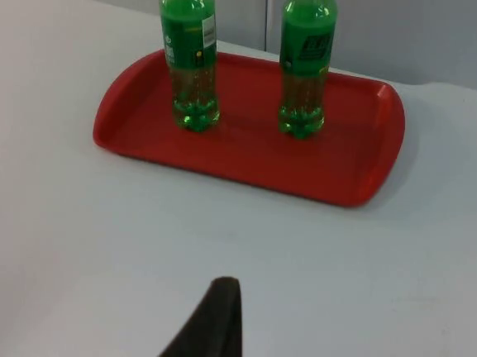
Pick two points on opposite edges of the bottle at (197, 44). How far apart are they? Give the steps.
Physical size ~ 5.8 cm
Edges: (164, 46), (216, 44)
Size in the image = sqrt((216 - 164)**2 + (46 - 44)**2) = 52 px
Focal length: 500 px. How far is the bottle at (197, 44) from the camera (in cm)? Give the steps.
Depth = focal length * physical size / size in the image = 500 * 5.8 / 52 = 55.8 cm
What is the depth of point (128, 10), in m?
0.909
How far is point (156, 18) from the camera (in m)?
0.890
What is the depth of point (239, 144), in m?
0.640
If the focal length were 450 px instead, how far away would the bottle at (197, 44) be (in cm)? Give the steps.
Depth = focal length * physical size / size in the image = 450 * 5.8 / 52 = 50.2 cm
